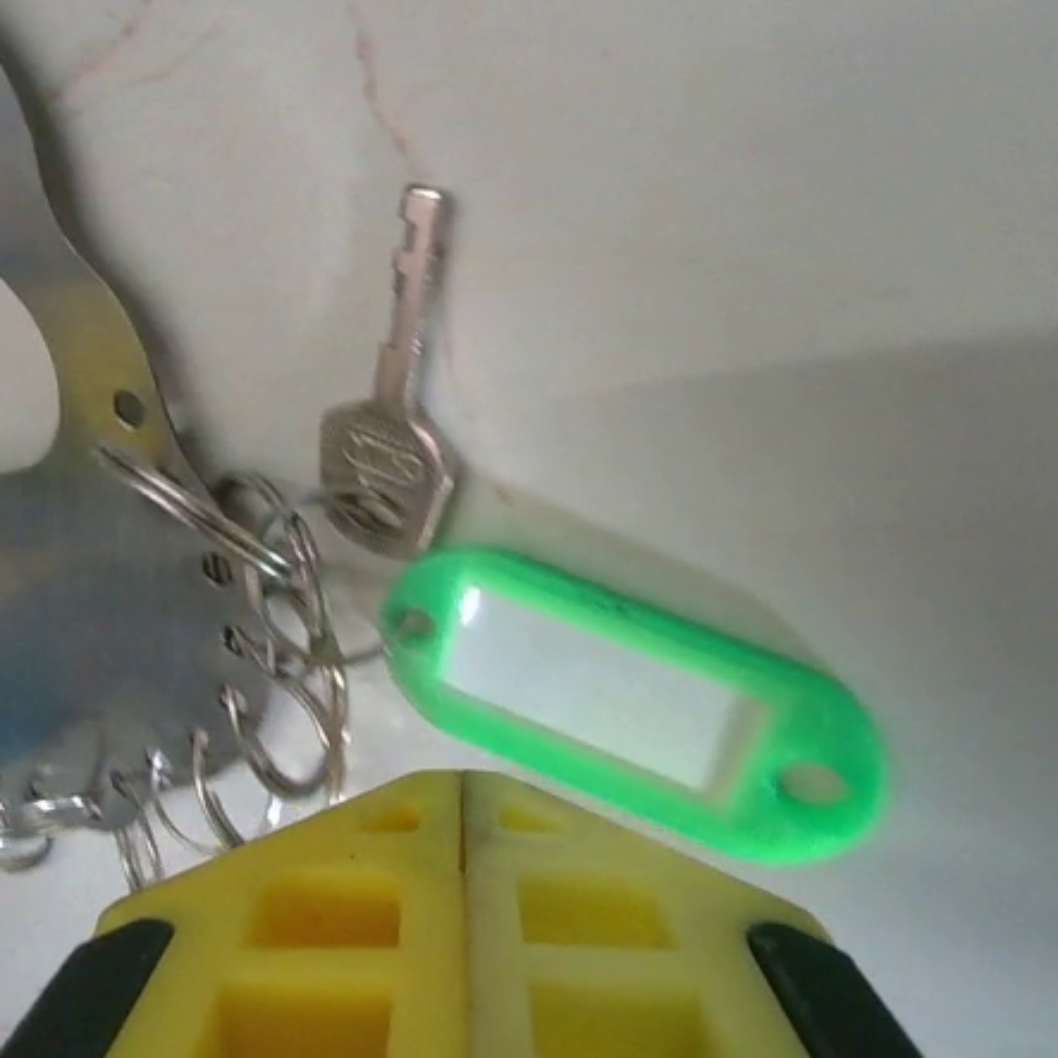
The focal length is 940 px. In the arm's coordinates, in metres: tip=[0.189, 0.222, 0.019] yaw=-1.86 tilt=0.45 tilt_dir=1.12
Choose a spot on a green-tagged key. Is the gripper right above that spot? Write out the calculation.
Green-tagged key: pixel (634, 703)
Going straight down, the gripper lands at: (488, 781)
Error right in the image: about 0.014 m
Error up in the image: about 0.013 m
Image right, in the arm's axes = (cos(yaw), sin(yaw)) = (cos(-1.86), sin(-1.86)) = (-0.285, -0.958)
Image up, in the arm's axes = (-sin(yaw), cos(yaw)) = (0.958, -0.285)
Move = error right * image right + error up * image up = 0.014 * (-0.285, -0.958) + 0.013 * (0.958, -0.285) = (0.008, -0.017) m
Goal = tip + move = (0.189, 0.222) + (0.008, -0.017) = (0.197, 0.205) m
Distance to move = sqrt(0.008^2 + (-0.017)^2) = 0.019 m
Lined up (within 0.02 m)? 0.019 < 0.02, so yes
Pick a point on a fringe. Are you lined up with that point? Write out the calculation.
Fringe: pixel (263, 763)
Going straight down, the gripper lands at: (488, 781)
Error right in the image: about -0.031 m
Error up in the image: about -0.009 m
Image right, in the arm's axes = (cos(yaw), sin(yaw)) = (cos(-1.86), sin(-1.86)) = (-0.285, -0.958)
Image up, in the arm's axes = (-sin(yaw), cos(yaw)) = (0.958, -0.285)
Move = error right * image right + error up * image up = -0.031 * (-0.285, -0.958) + (-0.009) * (0.958, -0.285) = (0.000, 0.032) m
Goal = tip + move = (0.189, 0.222) + (0.000, 0.032) = (0.189, 0.254) m
Distance to move = sqrt(0.000^2 + 0.032^2) = 0.032 m
Lined up (within 0.02 m)? 0.032 >= 0.02, so no
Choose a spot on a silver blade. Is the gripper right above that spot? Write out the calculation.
Silver blade: pixel (407, 323)
Going straight down, the gripper lands at: (488, 781)
Error right in the image: about -0.009 m
Error up in the image: about 0.048 m
Image right, in the arm's axes = (cos(yaw), sin(yaw)) = (cos(-1.86), sin(-1.86)) = (-0.285, -0.958)
Image up, in the arm's axes = (-sin(yaw), cos(yaw)) = (0.958, -0.285)
Move = error right * image right + error up * image up = -0.009 * (-0.285, -0.958) + 0.048 * (0.958, -0.285) = (0.049, -0.005) m
Goal = tip + move = (0.189, 0.222) + (0.049, -0.005) = (0.238, 0.217) m
Distance to move = sqrt(0.049^2 + (-0.005)^2) = 0.049 m
Lined up (within 0.02 m)? 0.049 >= 0.02, so no
